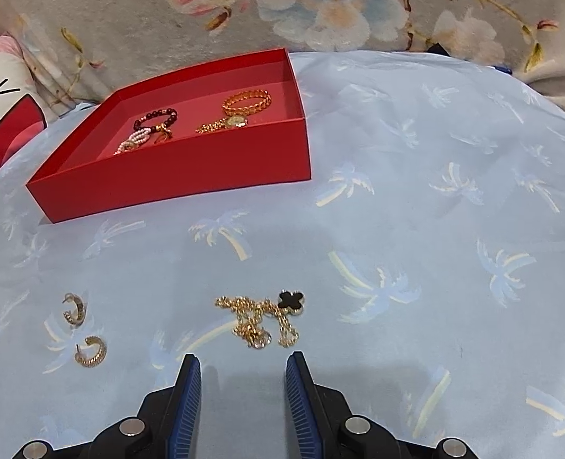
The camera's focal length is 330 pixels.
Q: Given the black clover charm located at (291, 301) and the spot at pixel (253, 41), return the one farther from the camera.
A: spot at pixel (253, 41)
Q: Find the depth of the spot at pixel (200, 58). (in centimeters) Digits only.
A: 51.9
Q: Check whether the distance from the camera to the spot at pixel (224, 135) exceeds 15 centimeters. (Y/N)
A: Y.
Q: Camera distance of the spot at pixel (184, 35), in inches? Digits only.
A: 19.0
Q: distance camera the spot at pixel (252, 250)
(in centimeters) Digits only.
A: 18.9
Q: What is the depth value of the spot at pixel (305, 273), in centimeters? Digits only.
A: 17.0
